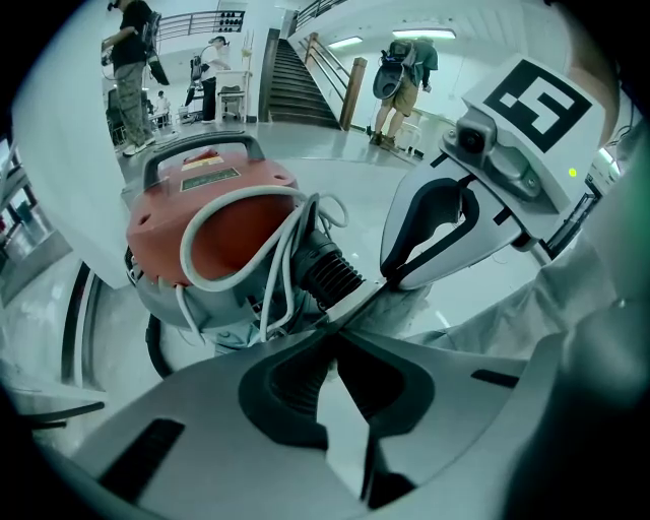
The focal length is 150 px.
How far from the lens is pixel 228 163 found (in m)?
0.166

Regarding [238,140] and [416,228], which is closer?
[416,228]

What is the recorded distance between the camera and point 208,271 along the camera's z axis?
4.53 inches

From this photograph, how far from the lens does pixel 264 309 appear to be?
13.5 cm

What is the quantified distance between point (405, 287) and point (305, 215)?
10.6cm

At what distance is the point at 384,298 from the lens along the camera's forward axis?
12.0 centimetres

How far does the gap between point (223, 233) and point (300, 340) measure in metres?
0.099

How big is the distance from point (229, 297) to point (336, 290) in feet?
0.382

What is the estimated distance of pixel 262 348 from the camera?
0.069m

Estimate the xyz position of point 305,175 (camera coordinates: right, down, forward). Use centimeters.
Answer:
(-11.2, -40.2, 68.8)

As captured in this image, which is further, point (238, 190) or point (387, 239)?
point (387, 239)

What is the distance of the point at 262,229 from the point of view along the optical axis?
13.0 centimetres

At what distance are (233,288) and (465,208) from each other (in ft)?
0.756

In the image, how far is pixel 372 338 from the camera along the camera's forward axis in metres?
0.083

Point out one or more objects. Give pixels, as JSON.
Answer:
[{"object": "staircase", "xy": [300, 82]}]

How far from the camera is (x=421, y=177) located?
111mm

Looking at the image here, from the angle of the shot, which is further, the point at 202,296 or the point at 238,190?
the point at 202,296

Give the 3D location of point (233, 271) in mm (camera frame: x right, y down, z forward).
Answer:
(-89, 13, 130)
